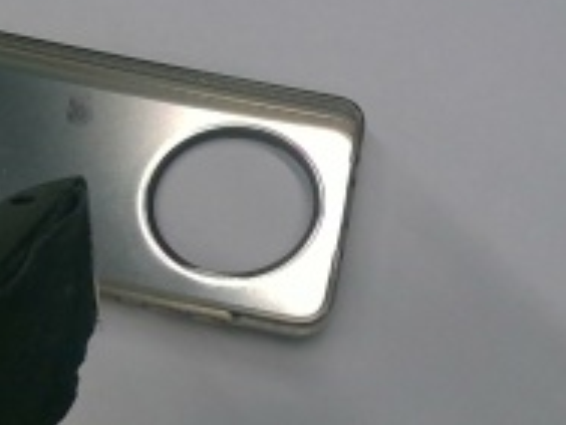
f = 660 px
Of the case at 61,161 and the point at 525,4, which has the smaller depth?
The case at 61,161.
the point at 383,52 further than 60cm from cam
No.
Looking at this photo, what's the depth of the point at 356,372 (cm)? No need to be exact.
Approximately 18cm.
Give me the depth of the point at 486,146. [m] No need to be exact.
Approximately 0.22m.
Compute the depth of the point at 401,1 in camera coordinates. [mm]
Approximately 245mm.
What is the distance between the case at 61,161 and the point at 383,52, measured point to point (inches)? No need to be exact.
Approximately 5in.
